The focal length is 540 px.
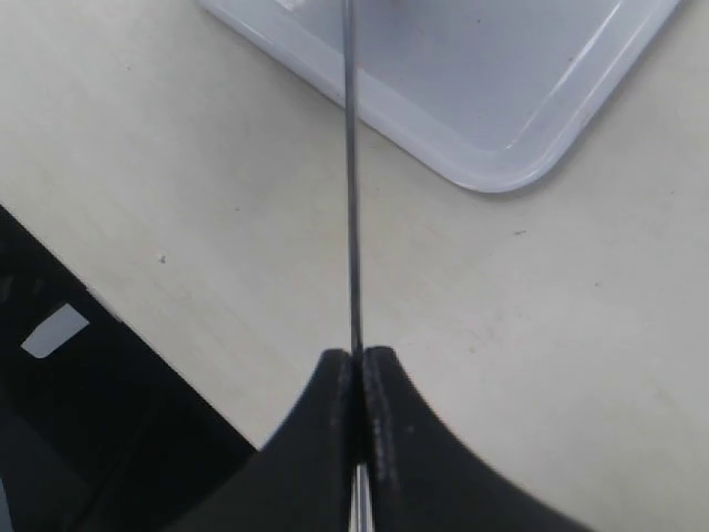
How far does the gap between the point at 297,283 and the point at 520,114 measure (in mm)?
122

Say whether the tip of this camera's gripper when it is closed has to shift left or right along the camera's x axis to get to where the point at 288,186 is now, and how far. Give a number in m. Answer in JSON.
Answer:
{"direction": "left", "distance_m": 0.031}

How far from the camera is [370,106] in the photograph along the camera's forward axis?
234mm

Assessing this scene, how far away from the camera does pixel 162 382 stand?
40.3 cm

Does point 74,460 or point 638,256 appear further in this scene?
point 74,460

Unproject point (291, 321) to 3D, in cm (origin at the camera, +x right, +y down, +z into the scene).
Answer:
(-2.9, 3.7, 25.6)

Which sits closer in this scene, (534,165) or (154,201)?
(534,165)

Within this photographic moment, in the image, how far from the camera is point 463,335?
0.24 metres

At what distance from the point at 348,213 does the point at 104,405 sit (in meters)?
0.27

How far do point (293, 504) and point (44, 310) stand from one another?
39.0 centimetres

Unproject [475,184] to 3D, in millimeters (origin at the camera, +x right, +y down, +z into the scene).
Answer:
(51, -25, 228)

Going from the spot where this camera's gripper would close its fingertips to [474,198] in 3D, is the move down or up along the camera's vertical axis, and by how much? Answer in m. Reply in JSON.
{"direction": "up", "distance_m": 0.053}

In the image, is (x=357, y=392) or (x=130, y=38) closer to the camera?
(x=357, y=392)

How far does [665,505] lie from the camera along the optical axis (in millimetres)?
238

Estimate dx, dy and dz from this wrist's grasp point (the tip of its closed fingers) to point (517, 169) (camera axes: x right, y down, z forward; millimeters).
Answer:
(66, -65, 106)

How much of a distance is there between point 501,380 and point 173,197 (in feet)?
0.56

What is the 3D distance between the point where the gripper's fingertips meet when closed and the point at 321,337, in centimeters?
13.6

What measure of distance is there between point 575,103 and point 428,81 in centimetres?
6.0

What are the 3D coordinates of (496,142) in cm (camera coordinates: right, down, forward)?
(6.0, -4.3, 23.0)

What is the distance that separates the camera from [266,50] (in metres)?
0.24

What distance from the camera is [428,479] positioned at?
69 mm

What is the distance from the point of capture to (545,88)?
0.738 ft

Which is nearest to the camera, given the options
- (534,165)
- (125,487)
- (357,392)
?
(357,392)

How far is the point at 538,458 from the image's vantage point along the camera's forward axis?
24.4 cm

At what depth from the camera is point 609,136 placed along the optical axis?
0.739 ft

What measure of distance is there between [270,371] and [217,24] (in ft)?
0.53

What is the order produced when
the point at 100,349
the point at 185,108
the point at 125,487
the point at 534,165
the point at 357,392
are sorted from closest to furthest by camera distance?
the point at 357,392 → the point at 534,165 → the point at 185,108 → the point at 125,487 → the point at 100,349
